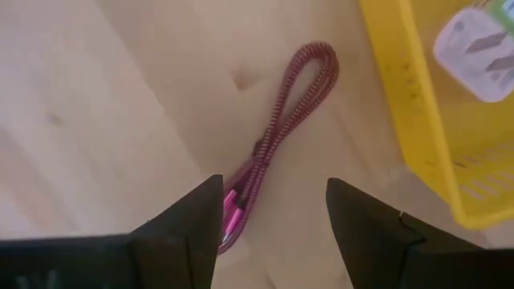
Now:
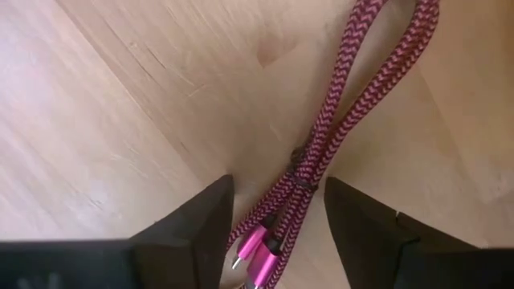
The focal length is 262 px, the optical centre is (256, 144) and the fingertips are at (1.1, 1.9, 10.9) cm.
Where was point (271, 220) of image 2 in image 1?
[239, 187]
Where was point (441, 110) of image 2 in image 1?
[347, 126]
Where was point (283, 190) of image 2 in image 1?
[247, 167]
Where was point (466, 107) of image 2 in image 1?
[361, 126]
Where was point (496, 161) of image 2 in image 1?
[384, 161]
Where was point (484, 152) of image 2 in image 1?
[376, 154]
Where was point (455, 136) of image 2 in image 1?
[357, 143]
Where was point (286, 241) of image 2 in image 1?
[248, 202]
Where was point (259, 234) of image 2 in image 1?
[231, 195]
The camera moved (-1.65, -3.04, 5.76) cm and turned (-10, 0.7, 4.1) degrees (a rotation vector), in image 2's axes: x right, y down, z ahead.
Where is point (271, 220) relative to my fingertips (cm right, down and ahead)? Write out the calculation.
Same point in image 1: (239, 187)
Lens distortion: small
Corrected for the turn = (239, 187) rotated by (10, -0.7, -4.1) degrees = (237, 142)
Disparity in y = 142 - 220 = -78 px
Pixels from centre = 142 - 144 = -2 px
Depth = (focal length · move down - pixels from centre · move ahead) / disparity = (262 · (-3.04) - (-2) · 5.76) / (-78) = (-796.48 - (-11.52)) / (-78) = -784.96 / (-78) = 10.1 cm
Right of the camera = (x - centre x) · depth / focal length = (271 - 256) · 10.1 / 262 = 0.6 cm
Down from the camera = (y - centre y) · depth / focal length = (220 - 144) · 10.1 / 262 = 2.9 cm
From the fingertips = (right, down, depth) - fingertips = (0.6, 2.9, 10.1) - (1.1, 1.9, 10.9) = (-0.5, 1.0, -0.8) cm
If I closed now, would that point be between the fingertips? yes
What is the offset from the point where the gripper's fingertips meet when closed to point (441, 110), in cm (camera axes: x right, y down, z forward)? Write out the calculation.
Same point in image 1: (347, 126)
Lens distortion: small
Corrected for the turn = (347, 126) rotated by (10, -0.7, -4.1) degrees = (343, 73)
Disparity in x = 343 - 441 = -98 px
Pixels from centre = 343 - 256 = 87 px
Depth = (focal length · move right - pixels from centre · move ahead) / disparity = (262 · (-1.65) - 87 · 5.76) / (-98) = (-432.3 - 501.12) / (-98) = -933.42 / (-98) = 9.5 cm
Right of the camera = (x - centre x) · depth / focal length = (441 - 256) · 9.5 / 262 = 6.7 cm
Down from the camera = (y - centre y) · depth / focal length = (110 - 144) · 9.5 / 262 = -1.2 cm
From the fingertips = (right, down, depth) - fingertips = (6.7, -1.2, 9.5) - (1.1, 1.9, 10.9) = (5.6, -3.1, -1.4) cm
If I closed now, would that point be between the fingertips? no
